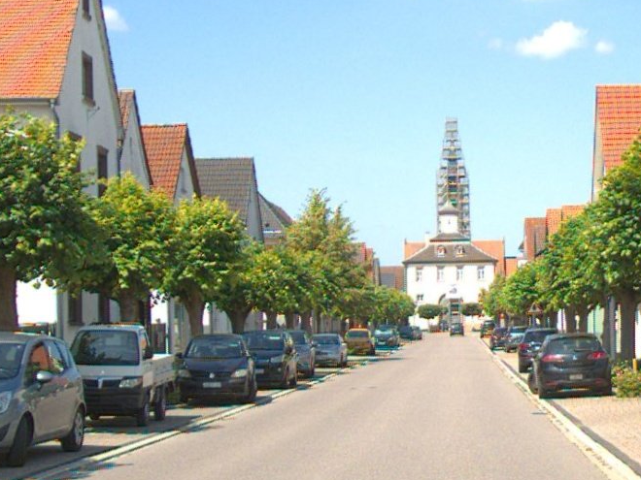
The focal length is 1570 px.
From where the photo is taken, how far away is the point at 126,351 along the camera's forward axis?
29134 millimetres

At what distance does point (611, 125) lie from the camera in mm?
75155

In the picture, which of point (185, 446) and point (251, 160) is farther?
point (251, 160)

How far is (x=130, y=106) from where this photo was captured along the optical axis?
5210cm

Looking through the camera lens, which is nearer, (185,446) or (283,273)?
(185,446)

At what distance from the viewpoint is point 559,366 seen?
35901mm

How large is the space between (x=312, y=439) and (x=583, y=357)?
45.7 ft

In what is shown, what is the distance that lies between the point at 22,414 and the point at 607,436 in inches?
331

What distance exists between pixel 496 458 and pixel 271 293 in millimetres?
33014

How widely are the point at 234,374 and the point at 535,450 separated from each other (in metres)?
17.0

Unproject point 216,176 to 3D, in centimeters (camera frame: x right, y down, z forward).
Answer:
(-503, -295, 7803)

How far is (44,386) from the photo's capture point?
20.5 m

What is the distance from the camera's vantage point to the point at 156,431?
2742 cm

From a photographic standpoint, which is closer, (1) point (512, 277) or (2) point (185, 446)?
(2) point (185, 446)

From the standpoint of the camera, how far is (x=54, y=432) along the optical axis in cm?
2102

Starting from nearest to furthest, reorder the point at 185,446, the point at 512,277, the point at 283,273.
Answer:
the point at 185,446 → the point at 283,273 → the point at 512,277

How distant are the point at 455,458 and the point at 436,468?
1478 millimetres

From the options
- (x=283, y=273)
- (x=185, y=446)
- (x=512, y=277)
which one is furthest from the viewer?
(x=512, y=277)

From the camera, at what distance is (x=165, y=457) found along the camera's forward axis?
21257mm

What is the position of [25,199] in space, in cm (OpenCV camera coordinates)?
(-460, -59, 2549)

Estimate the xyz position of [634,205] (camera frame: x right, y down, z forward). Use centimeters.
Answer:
(525, -57, 2599)

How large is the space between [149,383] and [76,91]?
17.9 metres

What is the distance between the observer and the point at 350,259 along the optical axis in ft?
264
